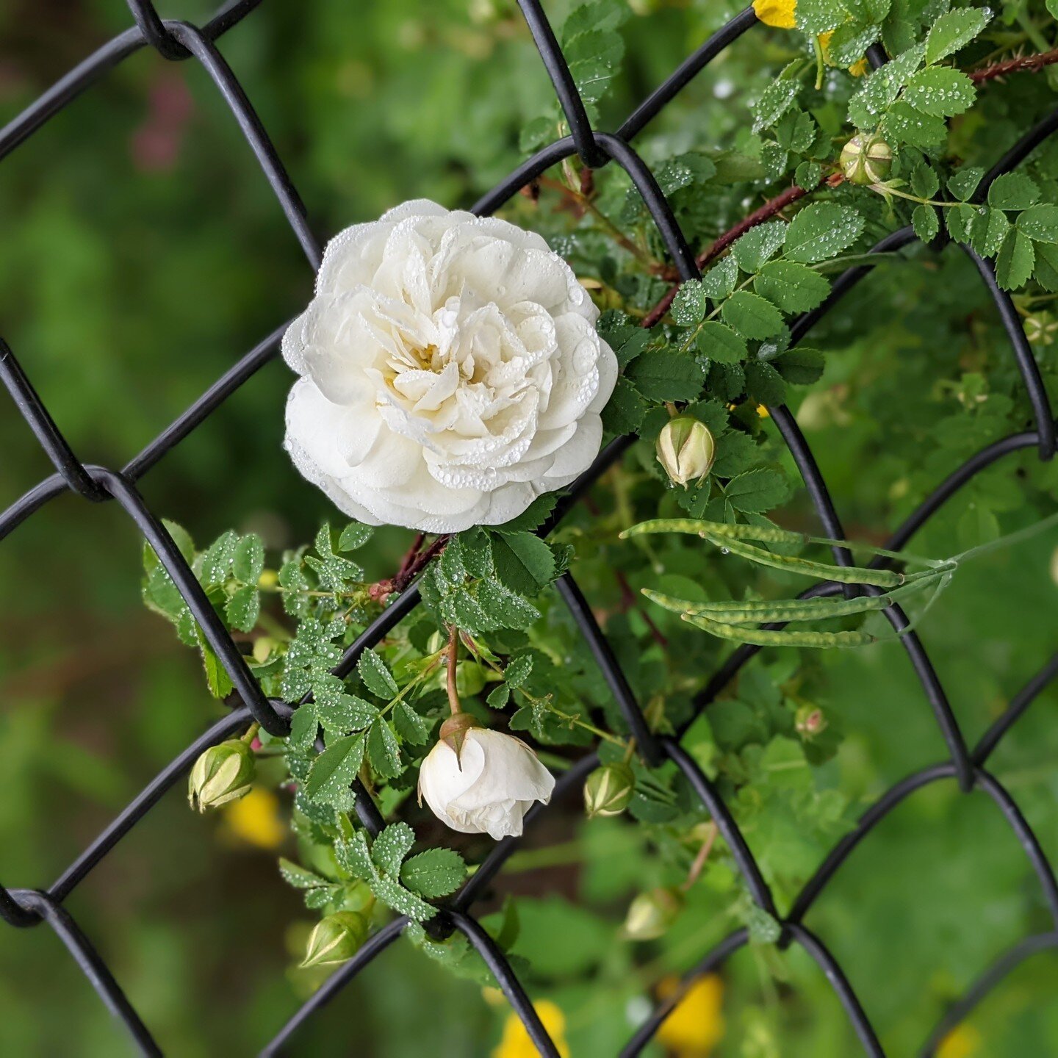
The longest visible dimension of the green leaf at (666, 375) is 1.3 centimetres.
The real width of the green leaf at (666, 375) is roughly 0.9 centimetres.
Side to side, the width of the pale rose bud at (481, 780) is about 2.2 centimetres.
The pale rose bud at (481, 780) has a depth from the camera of 27.1 centimetres.
